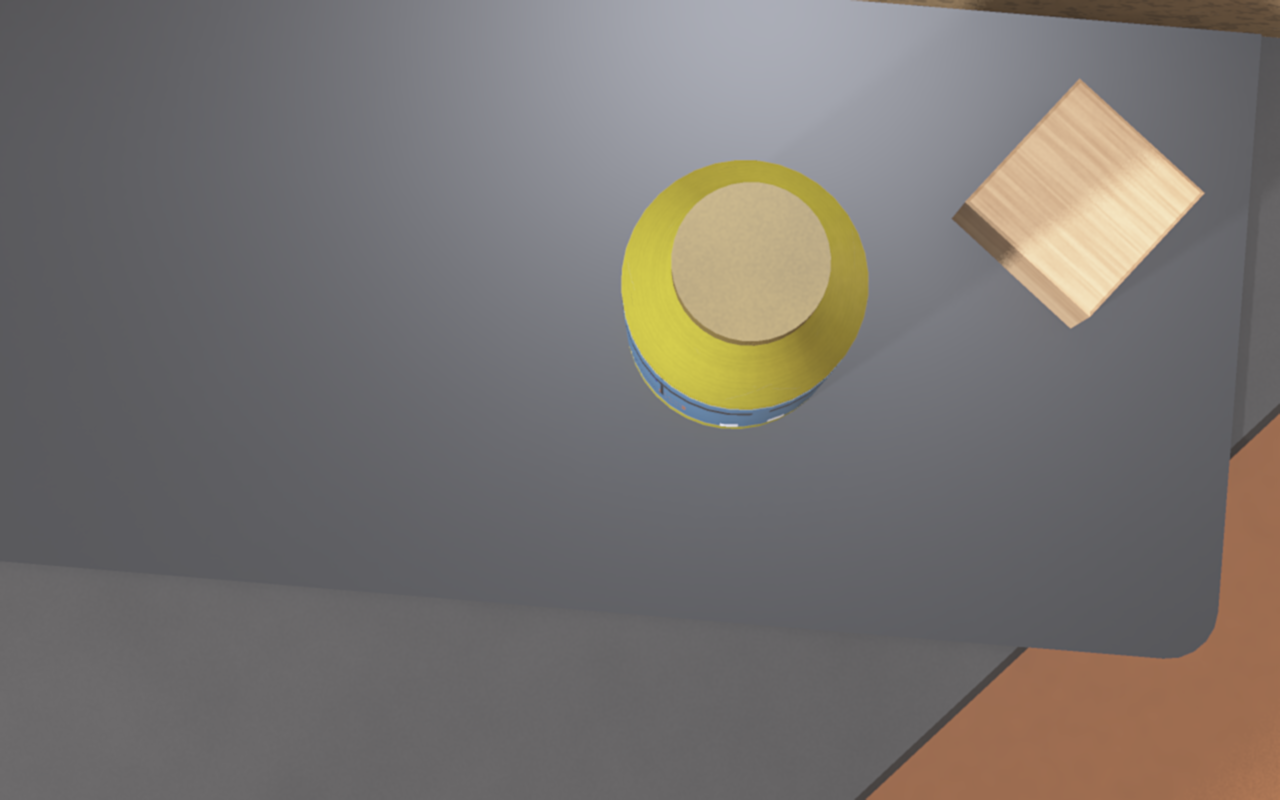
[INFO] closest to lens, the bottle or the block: the bottle
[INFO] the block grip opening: 1.8 inches
